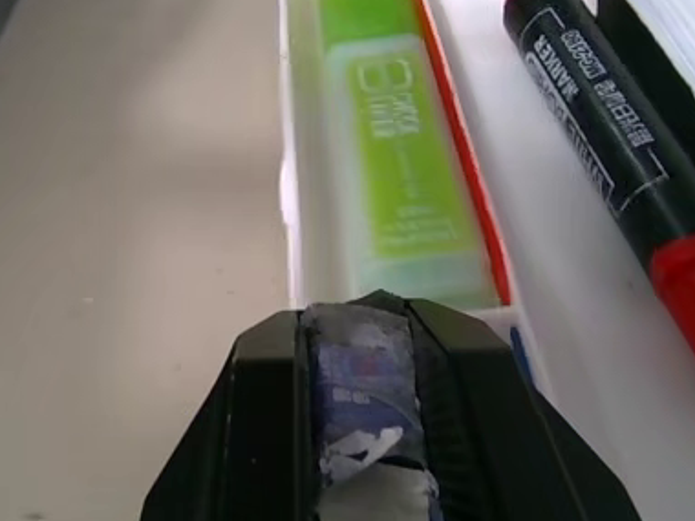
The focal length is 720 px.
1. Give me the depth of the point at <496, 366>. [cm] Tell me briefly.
Maybe 7.1 centimeters.
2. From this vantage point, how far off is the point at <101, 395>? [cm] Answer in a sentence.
It's about 14.7 centimeters away.
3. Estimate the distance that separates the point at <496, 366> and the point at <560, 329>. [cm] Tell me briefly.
Just about 7.5 centimeters.
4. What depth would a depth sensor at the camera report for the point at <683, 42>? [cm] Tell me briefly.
Depth: 16.3 centimeters.
